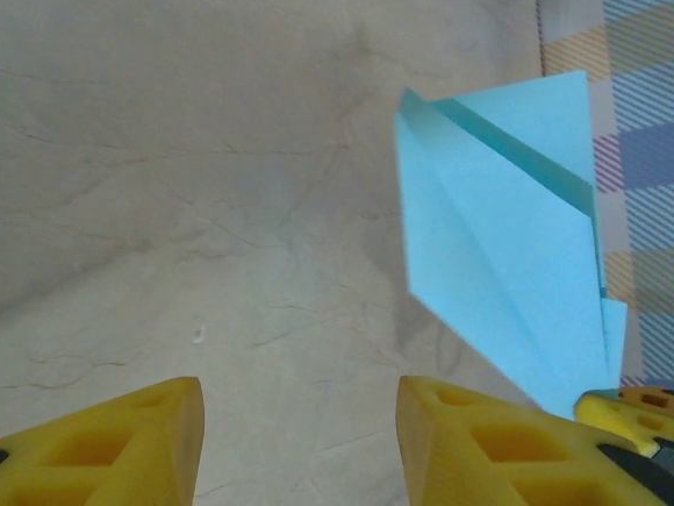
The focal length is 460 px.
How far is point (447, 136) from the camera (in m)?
0.217
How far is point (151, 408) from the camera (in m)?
0.077
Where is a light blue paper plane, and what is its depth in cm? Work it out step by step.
Pixel: (504, 253)
Edge pixels: (408, 264), (597, 241)
Apparent size = sqrt((597 - 408)^2 + (264 - 241)^2) = 190 px
Real size: about 9.0 cm
Depth = focal length * real size / apparent size = 460 * 9.0 / 190 = 21.8 cm
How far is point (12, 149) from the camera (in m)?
0.162
